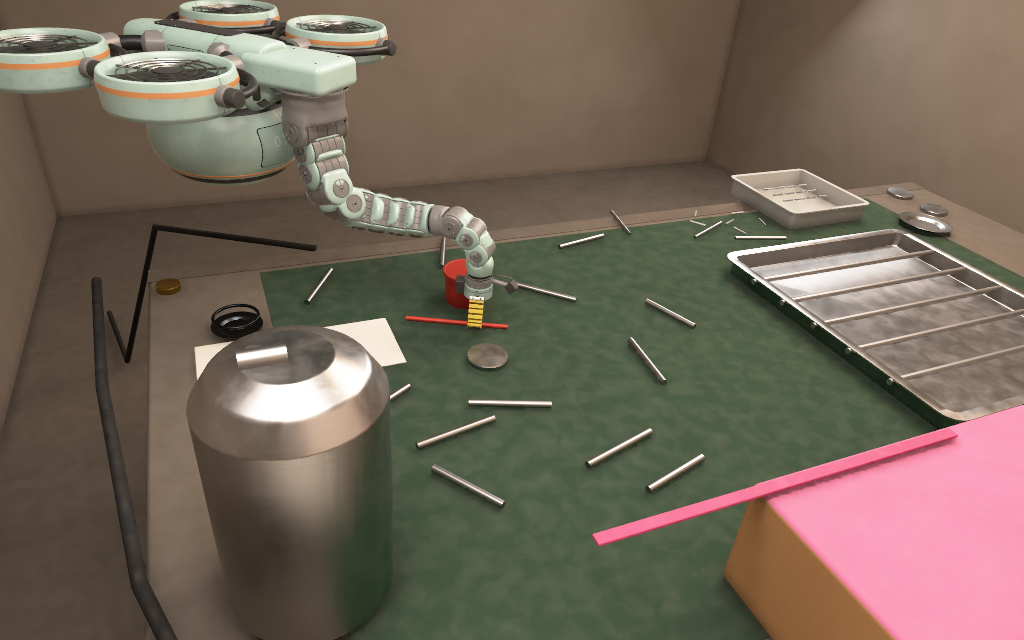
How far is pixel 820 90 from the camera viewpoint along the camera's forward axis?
4181 mm

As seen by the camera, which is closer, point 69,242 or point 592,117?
point 69,242

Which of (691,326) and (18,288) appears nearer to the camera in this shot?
(691,326)

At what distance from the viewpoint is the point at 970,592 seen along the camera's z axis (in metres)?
0.947

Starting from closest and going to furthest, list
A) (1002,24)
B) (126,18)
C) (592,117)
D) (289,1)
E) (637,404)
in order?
1. (637,404)
2. (1002,24)
3. (126,18)
4. (289,1)
5. (592,117)

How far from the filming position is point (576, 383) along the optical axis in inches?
64.45

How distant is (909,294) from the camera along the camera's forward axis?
6.926 ft

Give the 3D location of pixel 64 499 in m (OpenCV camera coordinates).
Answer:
(-1.362, 0.546, 2.161)

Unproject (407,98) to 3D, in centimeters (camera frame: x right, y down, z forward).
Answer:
(-61.0, -129.2, 414.2)

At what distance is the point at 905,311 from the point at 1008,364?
28.7 cm

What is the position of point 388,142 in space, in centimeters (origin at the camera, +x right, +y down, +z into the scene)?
(-73.7, -105.9, 423.6)

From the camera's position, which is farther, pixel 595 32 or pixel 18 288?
pixel 595 32

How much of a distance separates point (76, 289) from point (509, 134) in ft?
8.447

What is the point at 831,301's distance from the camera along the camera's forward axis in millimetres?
2041

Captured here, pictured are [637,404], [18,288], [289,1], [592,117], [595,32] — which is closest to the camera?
[637,404]

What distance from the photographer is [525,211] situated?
423.0cm

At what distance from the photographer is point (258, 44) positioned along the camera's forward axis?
57.85 inches

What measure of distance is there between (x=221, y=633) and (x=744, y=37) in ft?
15.545

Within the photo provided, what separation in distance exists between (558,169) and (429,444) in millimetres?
3637

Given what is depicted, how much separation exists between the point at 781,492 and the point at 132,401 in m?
2.312

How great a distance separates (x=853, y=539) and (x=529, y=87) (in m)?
3.838

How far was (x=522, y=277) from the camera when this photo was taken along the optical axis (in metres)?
2.045

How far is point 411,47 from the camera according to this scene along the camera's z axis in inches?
157.49
